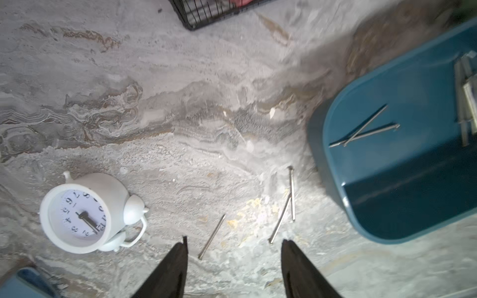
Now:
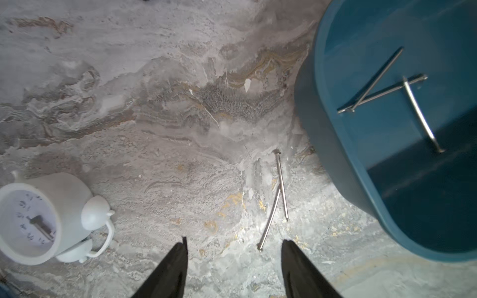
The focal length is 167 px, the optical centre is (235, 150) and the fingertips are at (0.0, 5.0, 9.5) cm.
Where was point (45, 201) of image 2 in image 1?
[98, 200]
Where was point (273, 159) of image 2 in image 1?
[287, 173]
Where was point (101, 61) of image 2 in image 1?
[145, 78]
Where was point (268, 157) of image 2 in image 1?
[284, 171]
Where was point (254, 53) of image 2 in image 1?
[279, 88]
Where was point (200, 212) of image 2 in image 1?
[224, 212]
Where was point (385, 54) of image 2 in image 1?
[375, 104]
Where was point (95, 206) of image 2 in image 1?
[134, 204]
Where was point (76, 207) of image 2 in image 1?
[118, 204]
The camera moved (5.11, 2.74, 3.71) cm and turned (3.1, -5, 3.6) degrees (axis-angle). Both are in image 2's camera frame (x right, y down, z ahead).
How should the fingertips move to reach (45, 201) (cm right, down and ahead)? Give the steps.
In image 1: (98, 200)
Lens distortion: small
Corrected for the turn = (98, 200) rotated by (-3.1, 5, -3.6) degrees = (122, 214)
Shift in x = 122 - 45 = 77 px
Pixels from centre = 122 - 235 = -113 px
Depth = (focal length * move right - pixels from centre * move ahead) / shift = (167 * 5.11 - (-113) * 3.71) / 77 = (853.37 - (-419.23)) / 77 = 1272.6 / 77 = 16.5 cm
Right of the camera: about -18.9 cm
Down from the camera: about 4.7 cm
Offset = (right, down, depth) - fingertips = (-18.9, 4.7, 16.5) - (0.0, 5.0, 9.5) = (-18.9, -0.3, 7.0) cm
Between the fingers? no
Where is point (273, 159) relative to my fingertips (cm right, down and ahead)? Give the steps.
In image 1: (287, 173)
Lens distortion: small
Corrected for the turn = (287, 173) rotated by (-3.1, 5, -3.6) degrees = (306, 179)
Shift in x = 306 - 273 = 33 px
Pixels from centre = 306 - 235 = 71 px
Depth = (focal length * move right - pixels from centre * move ahead) / shift = (167 * 5.11 - 71 * 3.71) / 33 = (853.37 - 263.41) / 33 = 589.96 / 33 = 17.9 cm
Right of the camera: about 4.1 cm
Down from the camera: about 0.8 cm
Offset = (right, down, depth) - fingertips = (4.1, 0.8, 17.9) - (0.0, 5.0, 9.5) = (4.1, -4.2, 8.4) cm
Between the fingers? no
